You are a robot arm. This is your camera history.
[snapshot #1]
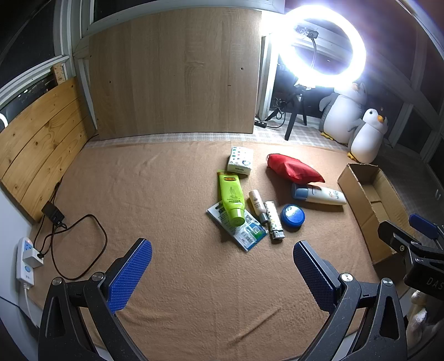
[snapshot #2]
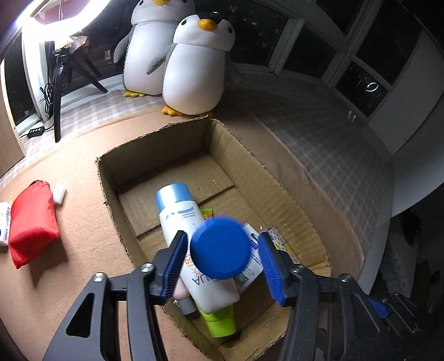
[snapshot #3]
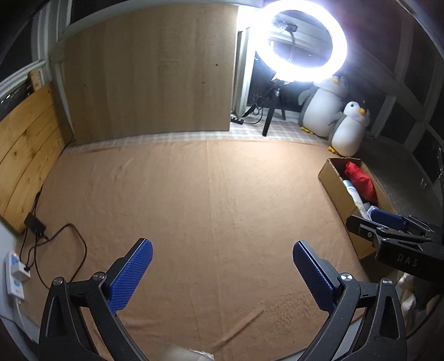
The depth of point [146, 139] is 47.2 cm.
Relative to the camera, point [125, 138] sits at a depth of 47.1 cm.
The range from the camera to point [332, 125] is 49.9 cm.
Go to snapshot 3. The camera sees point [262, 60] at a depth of 44.5 cm.
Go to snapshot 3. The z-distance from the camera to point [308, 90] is 52.9 cm.
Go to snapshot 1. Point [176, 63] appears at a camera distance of 40.6 cm.
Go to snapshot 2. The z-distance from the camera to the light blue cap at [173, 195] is 18.2 cm.
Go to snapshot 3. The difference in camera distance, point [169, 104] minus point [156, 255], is 19.3 cm.
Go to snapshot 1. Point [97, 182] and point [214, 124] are 38.6 cm apart.
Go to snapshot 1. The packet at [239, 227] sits 28.9 cm from the camera.
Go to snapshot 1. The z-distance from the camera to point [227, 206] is 29.4 cm.
